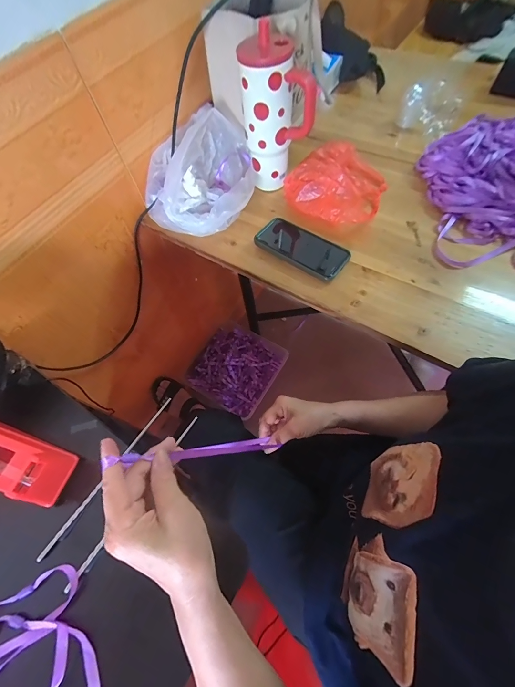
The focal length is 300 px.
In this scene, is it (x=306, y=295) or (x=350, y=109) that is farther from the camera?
(x=350, y=109)

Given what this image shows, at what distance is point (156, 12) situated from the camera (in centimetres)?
58.9

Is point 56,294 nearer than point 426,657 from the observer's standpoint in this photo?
No

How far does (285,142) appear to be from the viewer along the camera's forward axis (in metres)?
0.544

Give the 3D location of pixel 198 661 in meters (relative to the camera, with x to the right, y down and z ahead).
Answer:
(-0.048, 0.258, 0.245)

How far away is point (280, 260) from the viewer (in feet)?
1.764

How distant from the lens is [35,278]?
1.685 ft

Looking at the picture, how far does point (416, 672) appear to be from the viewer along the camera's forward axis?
0.207m

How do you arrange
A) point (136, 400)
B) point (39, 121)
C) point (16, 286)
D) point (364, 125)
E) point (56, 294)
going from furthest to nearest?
1. point (136, 400)
2. point (364, 125)
3. point (56, 294)
4. point (16, 286)
5. point (39, 121)

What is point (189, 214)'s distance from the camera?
0.569 metres

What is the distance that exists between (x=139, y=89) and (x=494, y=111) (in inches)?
29.77

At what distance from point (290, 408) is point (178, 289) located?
1.822 ft

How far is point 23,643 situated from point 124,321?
56.5 centimetres

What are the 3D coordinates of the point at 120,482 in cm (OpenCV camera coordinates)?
(-11.5, 11.7, 25.4)

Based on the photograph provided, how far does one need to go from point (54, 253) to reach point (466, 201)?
716 mm

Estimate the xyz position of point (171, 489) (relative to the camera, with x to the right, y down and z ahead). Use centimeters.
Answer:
(-7.5, 12.8, 26.6)

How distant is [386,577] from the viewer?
258 millimetres

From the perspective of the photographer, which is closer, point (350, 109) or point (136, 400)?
point (350, 109)

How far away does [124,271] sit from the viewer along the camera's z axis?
0.666m

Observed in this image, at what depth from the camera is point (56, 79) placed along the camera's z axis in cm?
41.6

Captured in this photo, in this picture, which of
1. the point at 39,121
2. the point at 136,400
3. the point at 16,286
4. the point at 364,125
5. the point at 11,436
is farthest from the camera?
the point at 136,400

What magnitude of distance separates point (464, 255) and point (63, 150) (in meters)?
0.671

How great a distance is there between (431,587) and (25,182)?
25.70 inches
